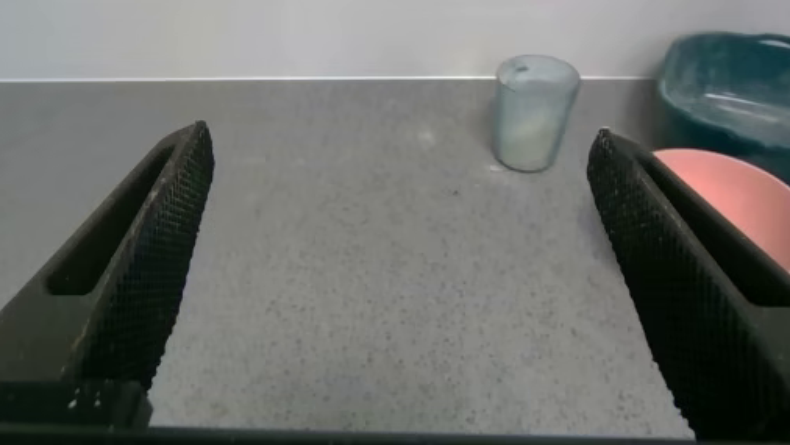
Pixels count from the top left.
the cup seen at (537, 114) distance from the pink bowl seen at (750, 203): 20cm
